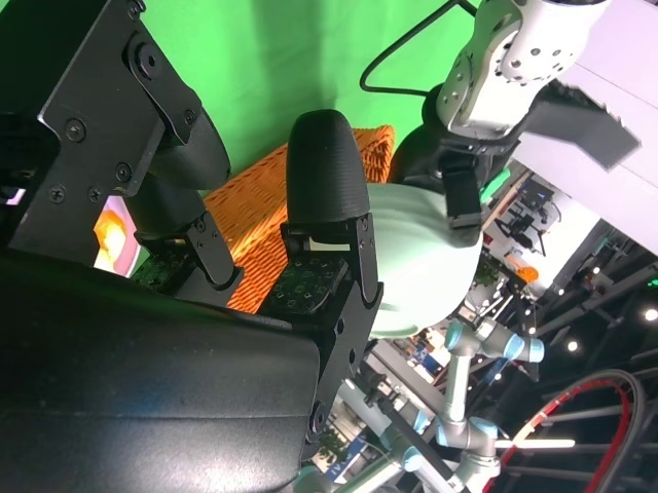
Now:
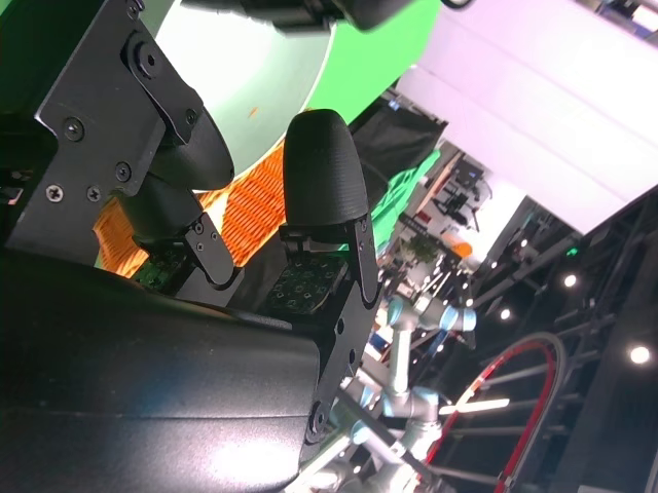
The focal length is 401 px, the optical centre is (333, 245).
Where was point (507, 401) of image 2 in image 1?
[572, 441]
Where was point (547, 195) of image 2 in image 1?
[622, 219]
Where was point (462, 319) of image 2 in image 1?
[528, 350]
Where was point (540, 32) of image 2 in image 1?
[624, 45]
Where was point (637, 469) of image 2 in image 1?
out of view
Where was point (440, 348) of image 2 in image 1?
[498, 377]
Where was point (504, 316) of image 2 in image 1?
[571, 348]
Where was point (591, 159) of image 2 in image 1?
out of view
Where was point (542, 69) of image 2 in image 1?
[625, 84]
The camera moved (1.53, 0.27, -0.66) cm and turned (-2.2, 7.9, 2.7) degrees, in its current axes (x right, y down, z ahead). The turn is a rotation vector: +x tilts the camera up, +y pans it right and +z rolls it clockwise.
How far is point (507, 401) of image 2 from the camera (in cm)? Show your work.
In image 1: (572, 441)
Lens distortion: small
Without the rotation = (572, 441) rotated by (2.2, -7.9, -2.7) degrees = (507, 401)
Parallax in x = 507 − 507 = 0 px, too small to triangulate
Estimated depth ≈ 494.2 cm
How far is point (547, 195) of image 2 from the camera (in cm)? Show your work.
In image 1: (622, 219)
Lens distortion: small
Without the rotation = (622, 219) rotated by (2.2, -7.9, -2.7) degrees = (544, 195)
Parallax in x = 544 − 547 = -3 px, too small to triangulate
Estimated depth ≈ 285.7 cm
